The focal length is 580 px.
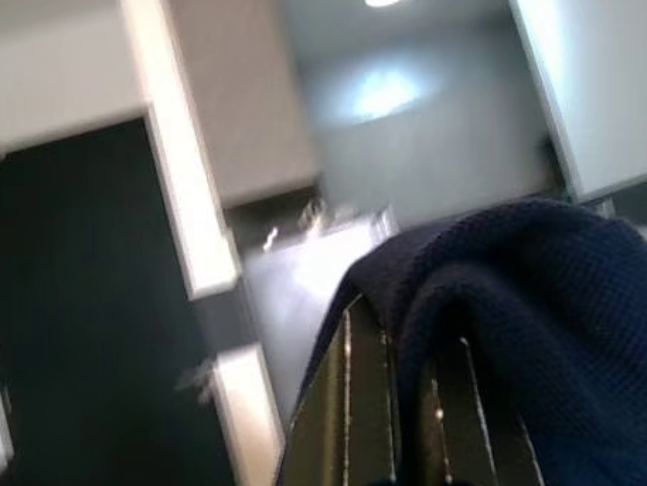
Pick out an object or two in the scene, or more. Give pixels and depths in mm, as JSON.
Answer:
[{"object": "navy garment", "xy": [578, 373], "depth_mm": 78}]

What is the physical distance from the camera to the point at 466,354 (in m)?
0.08

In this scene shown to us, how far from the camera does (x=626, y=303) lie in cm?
7.7

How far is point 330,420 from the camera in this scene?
0.07m

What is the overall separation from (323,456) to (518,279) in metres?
0.04

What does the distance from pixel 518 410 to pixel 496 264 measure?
2.1 centimetres

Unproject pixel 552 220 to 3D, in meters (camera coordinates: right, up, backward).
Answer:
(0.033, 0.003, -0.081)

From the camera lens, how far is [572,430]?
0.08 m

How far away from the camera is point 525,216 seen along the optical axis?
82 mm

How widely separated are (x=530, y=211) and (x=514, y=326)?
1.7 centimetres

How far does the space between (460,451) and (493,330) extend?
1.8 cm

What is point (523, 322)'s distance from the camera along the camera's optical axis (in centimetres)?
7.8

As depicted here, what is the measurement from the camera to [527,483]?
65 mm

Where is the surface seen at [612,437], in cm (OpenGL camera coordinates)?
(4.0, -2.7, -7.8)

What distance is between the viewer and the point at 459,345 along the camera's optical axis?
0.08 meters
